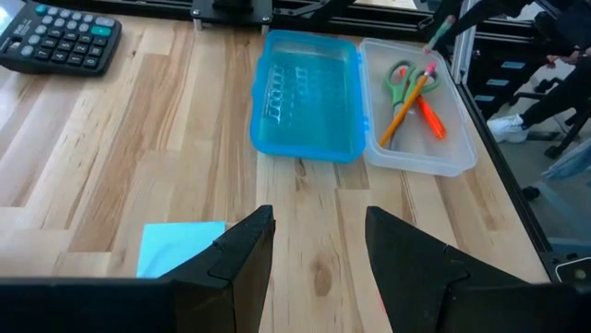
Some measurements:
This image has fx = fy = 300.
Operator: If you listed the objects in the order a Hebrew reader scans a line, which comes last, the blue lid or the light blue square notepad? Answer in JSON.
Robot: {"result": "the light blue square notepad"}
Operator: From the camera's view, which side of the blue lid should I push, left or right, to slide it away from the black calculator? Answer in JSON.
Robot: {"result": "left"}
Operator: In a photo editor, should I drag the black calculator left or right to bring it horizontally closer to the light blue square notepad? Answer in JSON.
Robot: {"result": "right"}
